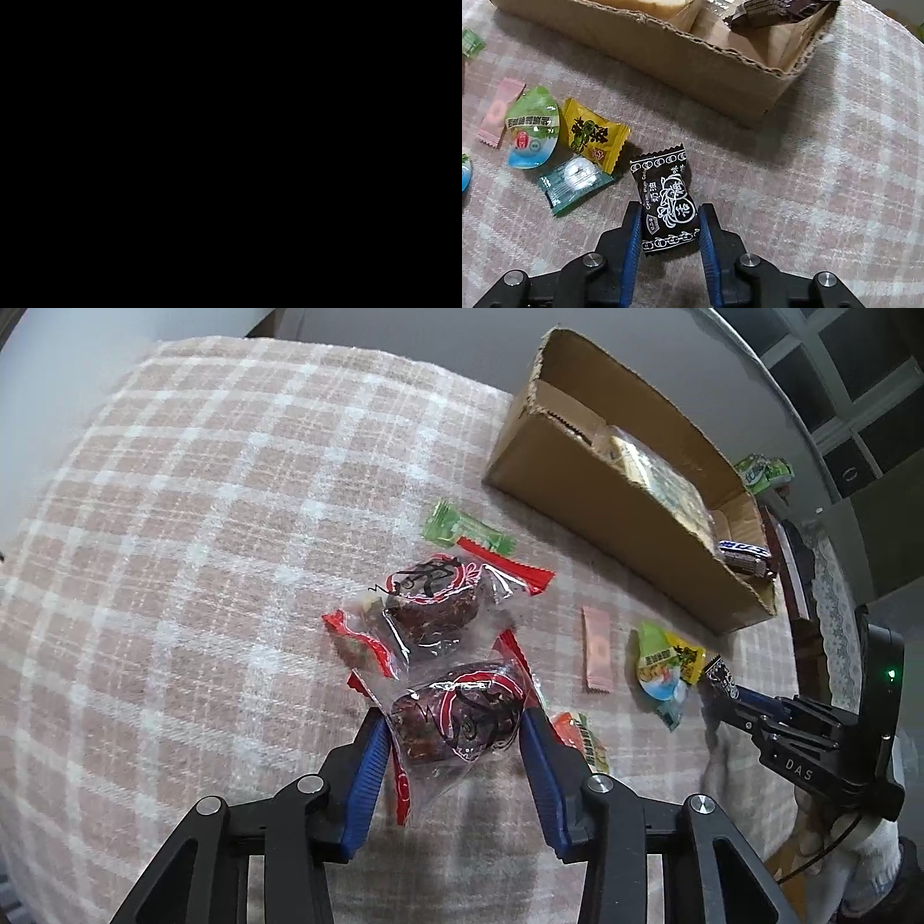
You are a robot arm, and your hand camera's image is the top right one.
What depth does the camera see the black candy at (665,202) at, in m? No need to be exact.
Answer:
0.12
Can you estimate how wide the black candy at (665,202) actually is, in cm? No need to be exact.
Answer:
2
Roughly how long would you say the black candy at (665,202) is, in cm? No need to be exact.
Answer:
5
